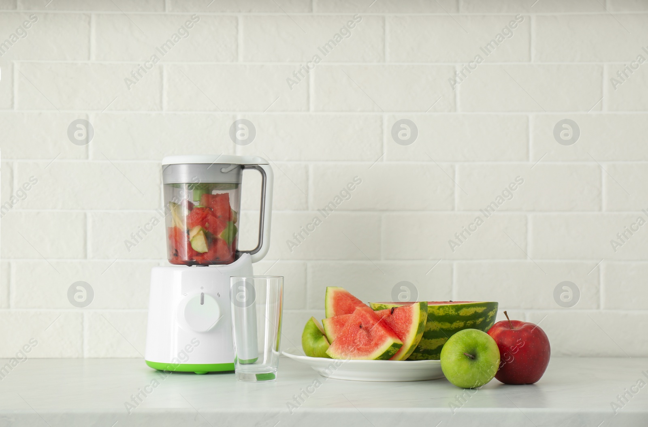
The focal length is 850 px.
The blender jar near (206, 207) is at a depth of 1.117 meters.
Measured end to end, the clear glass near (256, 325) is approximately 0.128 meters.
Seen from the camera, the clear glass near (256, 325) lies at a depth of 1.037 meters.
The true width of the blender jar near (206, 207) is 0.139 meters.
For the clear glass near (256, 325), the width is 0.059 meters.
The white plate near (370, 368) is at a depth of 1.031 meters.
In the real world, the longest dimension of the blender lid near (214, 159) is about 0.138 meters.
